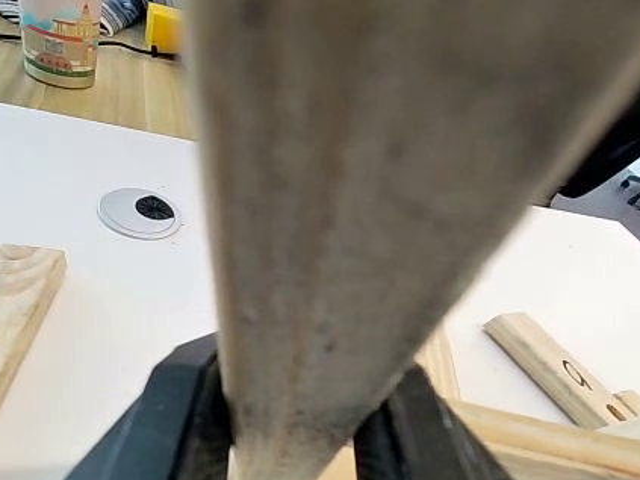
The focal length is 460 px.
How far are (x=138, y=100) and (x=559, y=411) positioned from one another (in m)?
0.43

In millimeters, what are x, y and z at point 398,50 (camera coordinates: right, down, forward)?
(5, -13, 34)

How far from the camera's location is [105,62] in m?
0.47

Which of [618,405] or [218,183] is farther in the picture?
[618,405]

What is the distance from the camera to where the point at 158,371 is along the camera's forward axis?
0.221 ft

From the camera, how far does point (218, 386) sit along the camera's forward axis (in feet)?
0.23

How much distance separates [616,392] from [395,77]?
404mm

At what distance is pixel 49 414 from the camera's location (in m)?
0.18

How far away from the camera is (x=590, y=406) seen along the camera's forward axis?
0.30 m

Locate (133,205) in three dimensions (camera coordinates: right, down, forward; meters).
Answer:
(-0.123, -0.023, 0.298)

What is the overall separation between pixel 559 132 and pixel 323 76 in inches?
0.73

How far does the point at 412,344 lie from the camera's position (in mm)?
56

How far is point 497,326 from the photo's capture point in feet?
1.12

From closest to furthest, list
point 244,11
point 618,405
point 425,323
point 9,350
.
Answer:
point 244,11
point 425,323
point 9,350
point 618,405

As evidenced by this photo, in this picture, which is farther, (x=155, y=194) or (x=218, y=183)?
(x=155, y=194)

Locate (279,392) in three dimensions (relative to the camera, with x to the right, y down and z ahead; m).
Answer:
(-0.006, 0.022, 0.062)

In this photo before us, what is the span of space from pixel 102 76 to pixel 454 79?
489mm

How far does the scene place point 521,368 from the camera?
0.33 metres

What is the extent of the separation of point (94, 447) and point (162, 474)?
0.46 inches

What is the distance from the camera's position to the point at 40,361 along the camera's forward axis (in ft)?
0.64

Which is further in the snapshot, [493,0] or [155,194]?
[155,194]

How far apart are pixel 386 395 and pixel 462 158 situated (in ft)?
0.13

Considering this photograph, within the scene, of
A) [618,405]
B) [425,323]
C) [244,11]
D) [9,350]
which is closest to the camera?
[244,11]
